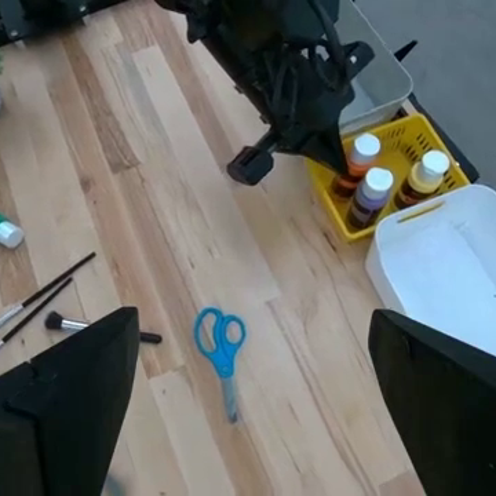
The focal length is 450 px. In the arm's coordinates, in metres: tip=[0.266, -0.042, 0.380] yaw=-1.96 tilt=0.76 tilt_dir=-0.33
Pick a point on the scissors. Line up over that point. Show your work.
Scissors: at (221, 353)
Where the gripper would land: (246, 412)
Error right in the image ≈ -0.026 m
Error up in the image ≈ 0.061 m
Image right, in the arm's axes = (cos(yaw), sin(yaw)) = (cos(-1.96), sin(-1.96)) = (-0.379, -0.925)
Image up, in the arm's axes = (-sin(yaw), cos(yaw)) = (0.925, -0.379)
Move = error right × image right + error up × image up = -0.026 × (-0.379, -0.925) + 0.061 × (0.925, -0.379) = (0.066, 0.001) m
New position = tip + move = (0.266, -0.042) + (0.066, 0.001) = (0.332, -0.041) m
Distance to move = √(0.066² + 0.001²) = 0.066 m
Already lined up (within 0.02 m)? 0.066 ≥ 0.02, so no
